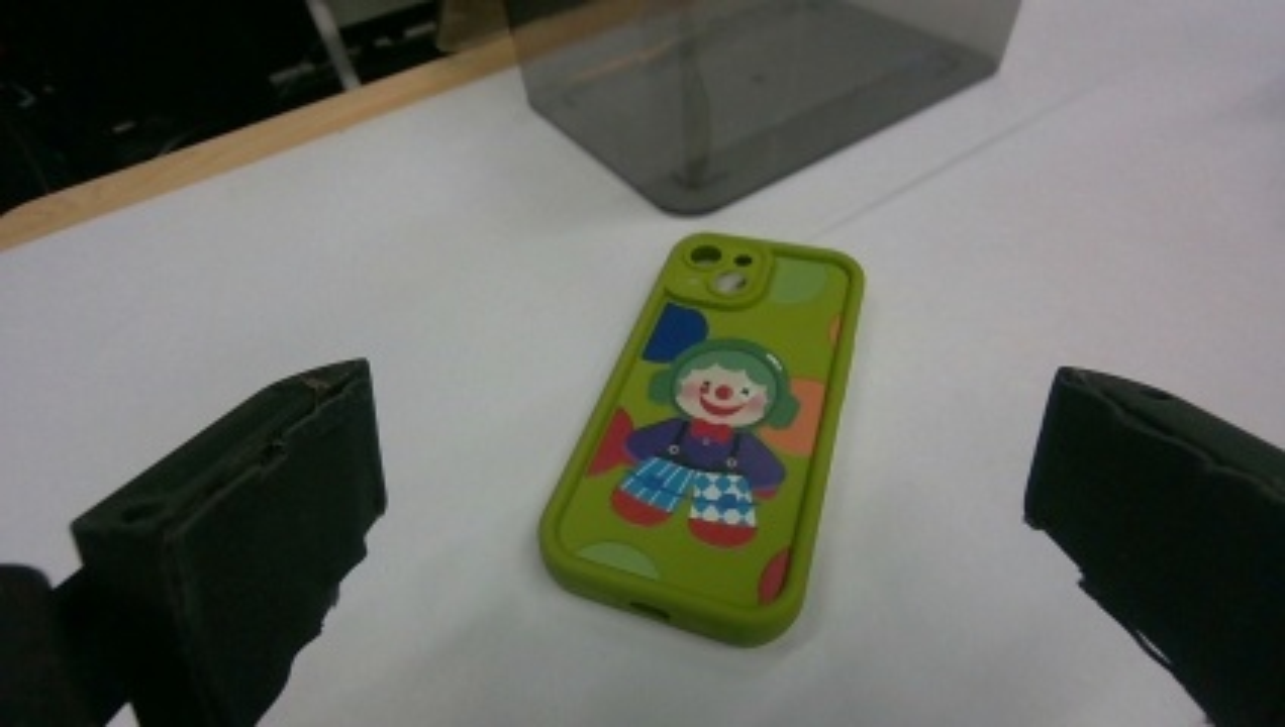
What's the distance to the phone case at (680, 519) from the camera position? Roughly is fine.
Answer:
Somewhere near 19 cm.
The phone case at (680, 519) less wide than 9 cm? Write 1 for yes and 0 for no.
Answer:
1
